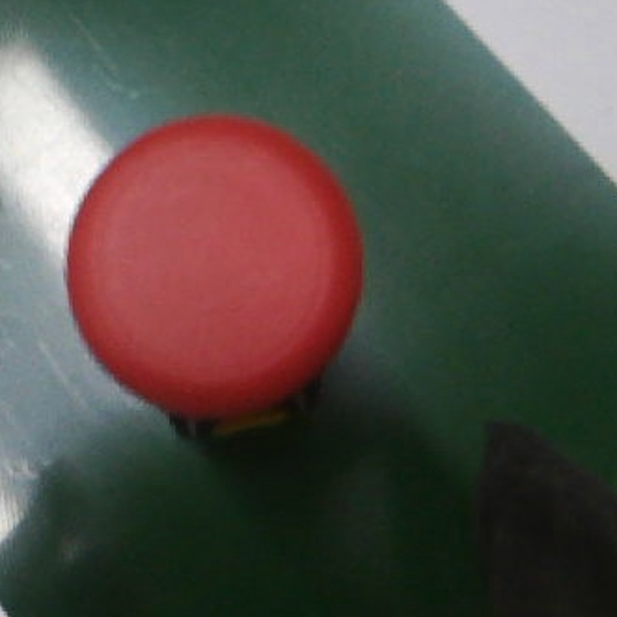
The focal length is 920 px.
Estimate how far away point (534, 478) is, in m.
0.098
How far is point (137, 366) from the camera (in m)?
0.100
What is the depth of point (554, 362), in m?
0.183
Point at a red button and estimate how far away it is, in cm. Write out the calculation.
Position in the image: (217, 256)
Endpoints: (127, 384), (305, 147)
Size in pixels = √((305 - 127)² + (384 - 147)²) = 296 px
True size ≈ 3.4 cm
Distance from the camera = focal length × true size / size in pixels = 920 × 3.4 / 296 = 10.6 cm
